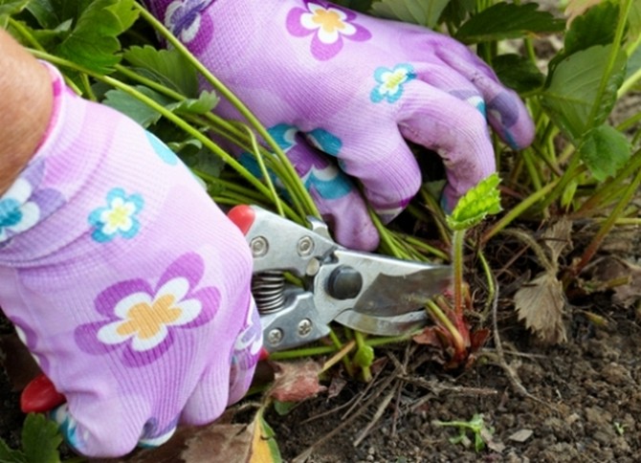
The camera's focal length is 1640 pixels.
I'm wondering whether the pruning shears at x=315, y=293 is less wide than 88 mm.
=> Yes
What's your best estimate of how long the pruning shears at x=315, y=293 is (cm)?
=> ~20 cm
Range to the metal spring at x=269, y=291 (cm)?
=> ~76 cm
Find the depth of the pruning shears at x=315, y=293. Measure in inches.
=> ~30 in
